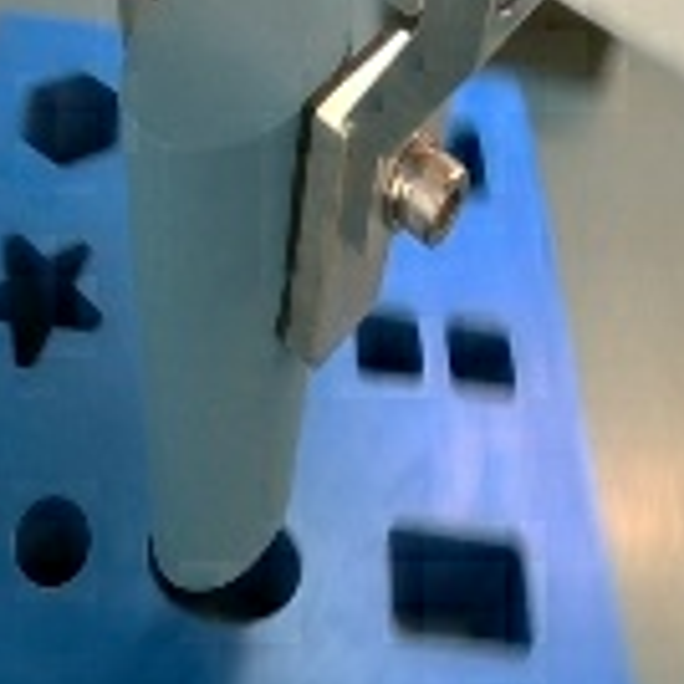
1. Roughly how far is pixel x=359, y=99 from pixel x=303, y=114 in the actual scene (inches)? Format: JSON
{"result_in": 0.3}
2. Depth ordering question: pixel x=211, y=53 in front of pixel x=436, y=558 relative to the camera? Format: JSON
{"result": true}
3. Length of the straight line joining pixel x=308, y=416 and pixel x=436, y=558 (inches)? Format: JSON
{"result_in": 2.1}
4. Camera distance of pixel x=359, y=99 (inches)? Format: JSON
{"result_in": 4.4}
